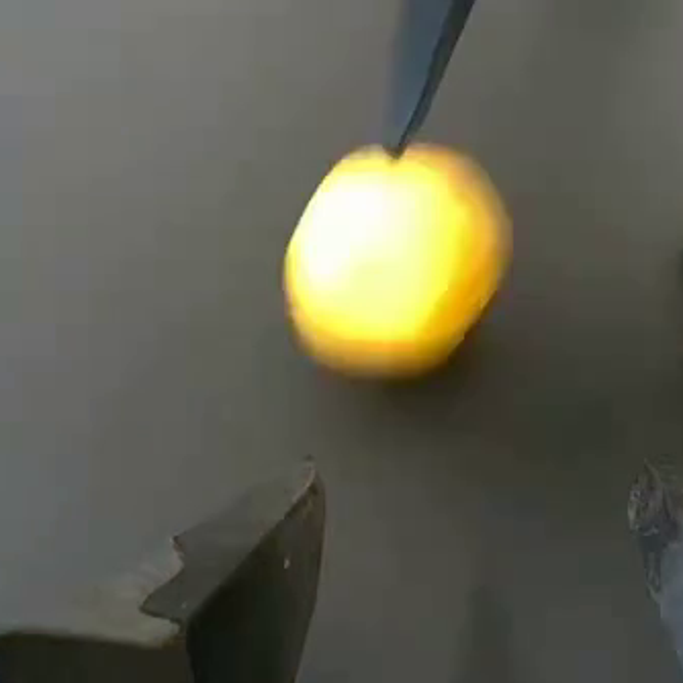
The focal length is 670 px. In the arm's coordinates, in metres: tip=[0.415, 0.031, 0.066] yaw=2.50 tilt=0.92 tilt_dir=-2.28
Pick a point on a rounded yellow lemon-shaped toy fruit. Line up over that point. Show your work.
Rounded yellow lemon-shaped toy fruit: pixel (399, 248)
Going straight down, the gripper lands at: (440, 590)
Offset right in the image: about -0.014 m
Offset up in the image: about 0.066 m
Image right, in the arm's axes = (cos(yaw), sin(yaw)) = (cos(2.50), sin(2.50)) = (-0.801, 0.598)
Image up, in the arm's axes = (-sin(yaw), cos(yaw)) = (-0.598, -0.801)
Move = offset right * image right + offset up * image up = -0.014 * (-0.801, 0.598) + 0.066 * (-0.598, -0.801) = (-0.028, -0.061) m
Target = tip + move = (0.415, 0.031) + (-0.028, -0.061) = (0.387, -0.030) m
Distance to move = sqrt((-0.028)^2 + (-0.061)^2) = 0.067 m
Lined up already (within 0.02 m)? 0.067 >= 0.02, so no
